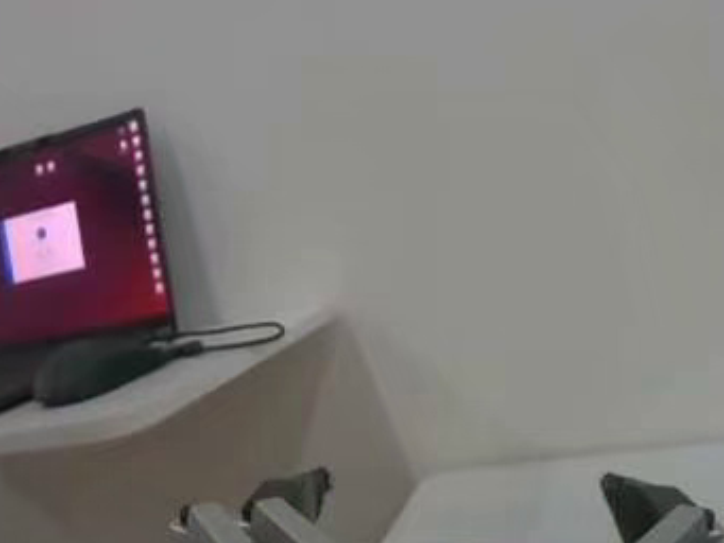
[request] What margin of depth does pixel (9,37) have over pixel (453,397), in cm? Leave out the unit.
[reply] 22.0
[request] What distance separates pixel (194,429) from the camera, in cm? Leave out the unit.
[reply] 89.9
[request] farther from camera: pixel (22,47) or pixel (234,370)?
[reply] pixel (22,47)
[request] i need the depth for pixel (589,346)
(Unit: cm) Leave out the unit.
[reply] 69.1
[request] what is distance between pixel (9,37) and pixel (177,465)
(Unit: cm) Leave out the unit.
[reply] 59.4
[request] Give me the range from the camera to pixel (177,465). (Unit: cm) Leave out the unit.
[reply] 91.5
[request] How far is it from pixel (589,346) over to pixel (22,47), in cm? Leave out the unit.
[reply] 80.6
[request] Give an estimate of the distance between pixel (194,429) and pixel (453,397). (Unit: cm) Leave out the unit.
[reply] 34.8
